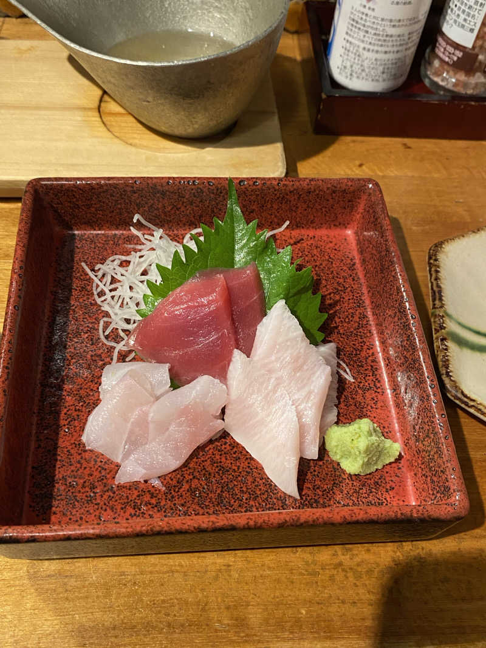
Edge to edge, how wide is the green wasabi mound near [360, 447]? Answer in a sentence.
The real width of the green wasabi mound near [360, 447] is roughly 29 millimeters.
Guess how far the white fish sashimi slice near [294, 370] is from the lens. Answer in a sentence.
The distance from the camera to the white fish sashimi slice near [294, 370] comes out to 271 millimeters.
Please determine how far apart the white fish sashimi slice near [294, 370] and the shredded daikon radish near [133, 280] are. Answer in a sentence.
In the real scene, the white fish sashimi slice near [294, 370] and the shredded daikon radish near [133, 280] are separated by 89 millimeters, point to point.
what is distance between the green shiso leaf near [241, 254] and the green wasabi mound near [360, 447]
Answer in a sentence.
The 3D distance between the green shiso leaf near [241, 254] and the green wasabi mound near [360, 447] comes to 95 millimeters.
